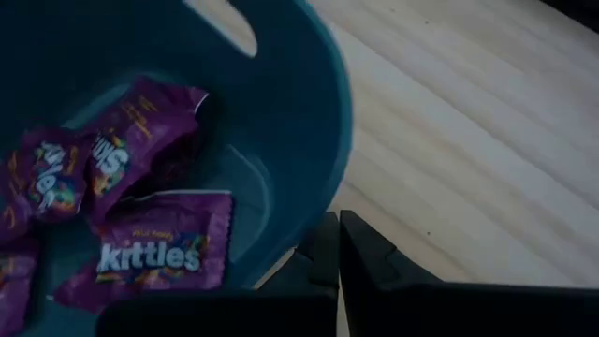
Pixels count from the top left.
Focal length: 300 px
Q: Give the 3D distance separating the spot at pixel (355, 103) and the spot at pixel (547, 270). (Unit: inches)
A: I get 6.0 inches.
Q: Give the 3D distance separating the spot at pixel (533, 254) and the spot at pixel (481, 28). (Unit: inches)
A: I get 6.6 inches.
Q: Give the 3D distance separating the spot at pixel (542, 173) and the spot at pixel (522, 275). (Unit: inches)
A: I get 2.7 inches.
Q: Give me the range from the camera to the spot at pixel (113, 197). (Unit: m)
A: 0.152 metres.
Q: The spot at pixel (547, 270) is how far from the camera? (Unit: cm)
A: It's roughly 17.6 centimetres from the lens.
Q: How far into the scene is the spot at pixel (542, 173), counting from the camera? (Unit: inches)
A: Approximately 7.7 inches.
